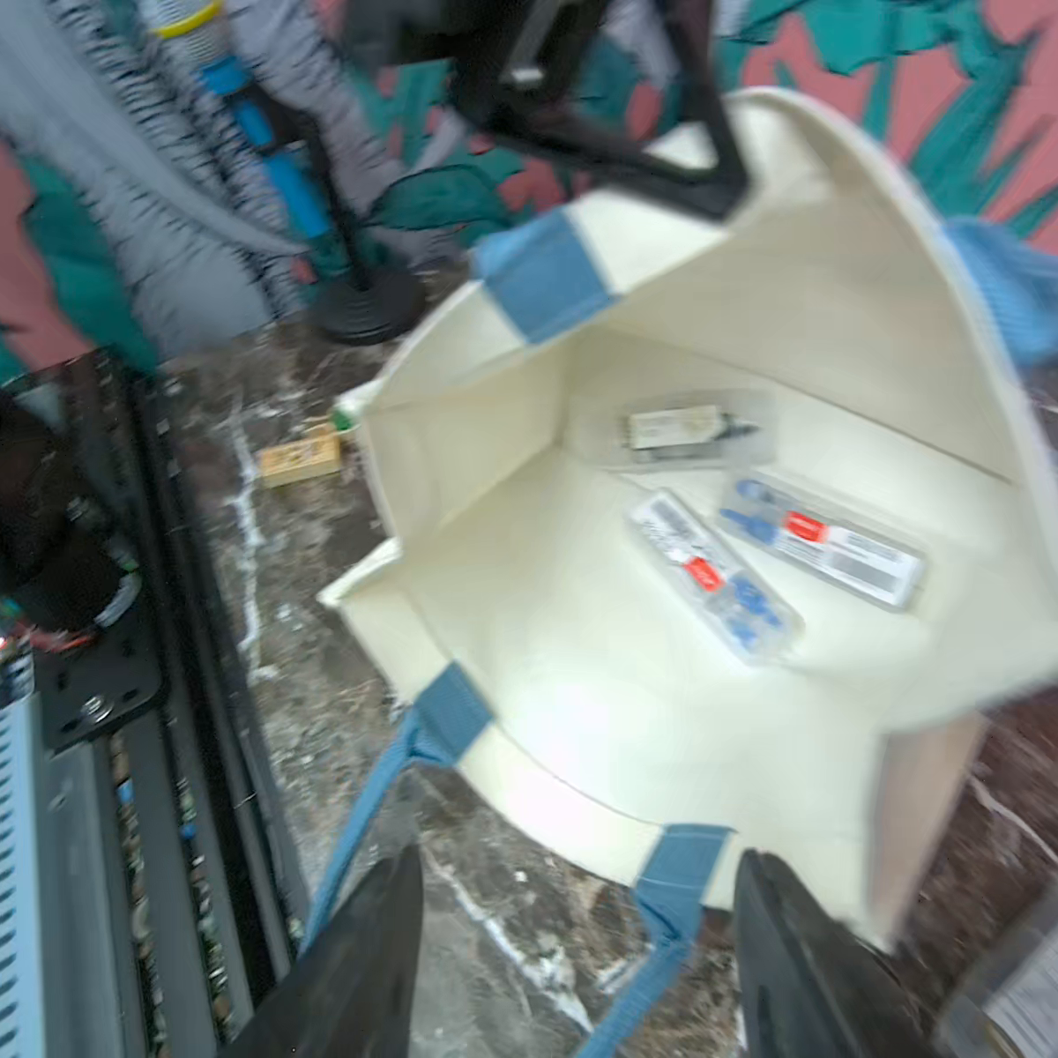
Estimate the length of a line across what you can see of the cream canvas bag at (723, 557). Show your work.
True span ≈ 27.4 cm
Endpoints: (493, 808), (977, 283)
Span in the image = √((977 - 493)² + (808 - 283)²) = 714 px
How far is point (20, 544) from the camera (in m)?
0.329
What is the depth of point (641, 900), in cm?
23.6
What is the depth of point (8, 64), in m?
0.435
